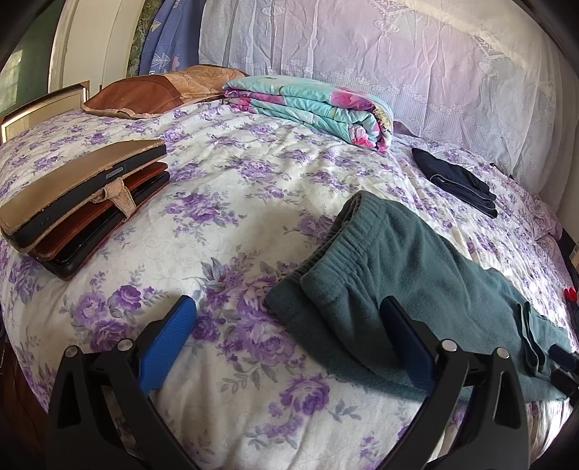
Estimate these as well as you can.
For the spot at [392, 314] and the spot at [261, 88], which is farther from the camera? the spot at [261, 88]
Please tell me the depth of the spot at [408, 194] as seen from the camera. approx. 28.8cm
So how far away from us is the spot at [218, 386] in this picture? approx. 7.3cm
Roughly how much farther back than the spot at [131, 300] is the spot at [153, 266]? approx. 2.0cm
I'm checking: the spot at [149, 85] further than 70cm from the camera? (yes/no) no
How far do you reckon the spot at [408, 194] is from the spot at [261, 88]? approx. 42.3cm
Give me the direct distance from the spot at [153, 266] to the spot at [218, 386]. approx. 7.4cm
